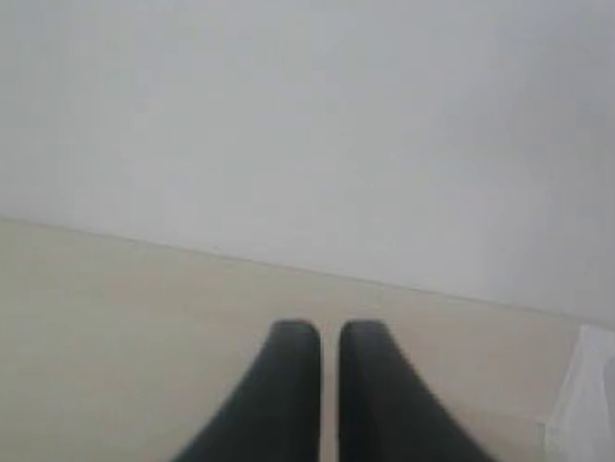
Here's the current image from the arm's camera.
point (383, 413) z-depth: 3.6 inches
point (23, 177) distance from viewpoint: 24.7 inches
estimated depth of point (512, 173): 21.6 inches
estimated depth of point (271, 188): 23.2 inches
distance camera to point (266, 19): 21.0 inches
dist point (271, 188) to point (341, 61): 4.0 inches
